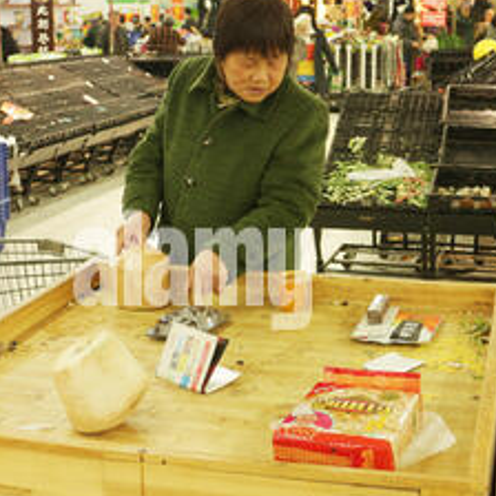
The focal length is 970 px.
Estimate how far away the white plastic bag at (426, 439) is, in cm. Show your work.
Endpoints: (432, 411), (400, 468)
Physical span ~ 11.8 cm
Span in pixels = sqrt((432 - 400)**2 + (468 - 411)**2) = 65 px
Distance from the camera = focal length * physical span / span in pixels = 970 * 11.8 / 65 = 176.1 cm
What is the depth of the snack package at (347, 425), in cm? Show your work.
Endpoints: (275, 426), (420, 426)
Physical span ~ 25.0 cm
Span in pixels = 420 - 275 = 145 px
Distance from the camera = focal length * physical span / span in pixels = 970 * 25.0 / 145 = 167.2 cm
